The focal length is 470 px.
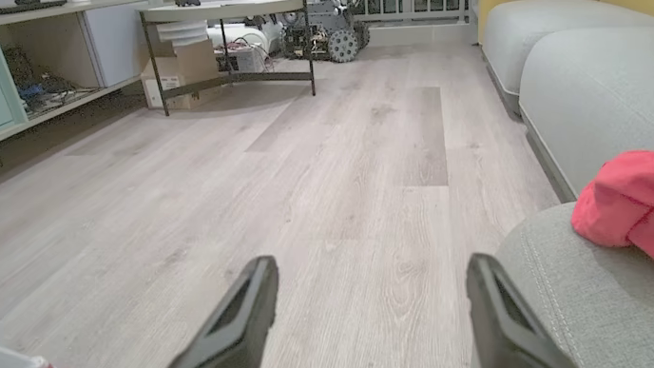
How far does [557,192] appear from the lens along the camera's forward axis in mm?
1252

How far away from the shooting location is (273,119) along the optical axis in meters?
2.172

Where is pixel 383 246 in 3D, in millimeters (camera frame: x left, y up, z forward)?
(-136, -150, 1118)

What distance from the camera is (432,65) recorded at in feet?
9.712

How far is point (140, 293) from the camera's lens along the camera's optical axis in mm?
1056

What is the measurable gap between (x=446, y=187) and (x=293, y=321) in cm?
66.5

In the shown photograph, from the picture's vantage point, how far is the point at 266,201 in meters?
1.413

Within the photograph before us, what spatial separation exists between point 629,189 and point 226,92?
2.548 metres

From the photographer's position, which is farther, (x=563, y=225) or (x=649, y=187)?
(x=563, y=225)

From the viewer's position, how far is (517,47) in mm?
1753

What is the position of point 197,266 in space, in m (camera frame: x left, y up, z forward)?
(0.297, -0.193, 1.126)

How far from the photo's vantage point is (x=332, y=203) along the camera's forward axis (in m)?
1.360

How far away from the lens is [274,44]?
3.563m

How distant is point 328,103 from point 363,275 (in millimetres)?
1450

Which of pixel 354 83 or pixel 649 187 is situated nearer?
pixel 649 187

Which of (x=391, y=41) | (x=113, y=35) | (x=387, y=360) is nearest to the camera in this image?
(x=387, y=360)

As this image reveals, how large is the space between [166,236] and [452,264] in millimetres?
737

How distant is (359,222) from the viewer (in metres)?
1.237

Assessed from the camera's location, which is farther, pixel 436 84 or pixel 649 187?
pixel 436 84

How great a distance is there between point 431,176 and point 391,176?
0.125 m

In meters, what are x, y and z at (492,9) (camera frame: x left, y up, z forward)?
(-0.933, 0.975, 2.611)

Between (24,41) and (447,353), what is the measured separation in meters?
2.284

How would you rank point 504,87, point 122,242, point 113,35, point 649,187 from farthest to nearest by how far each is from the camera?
point 113,35 > point 504,87 > point 122,242 > point 649,187
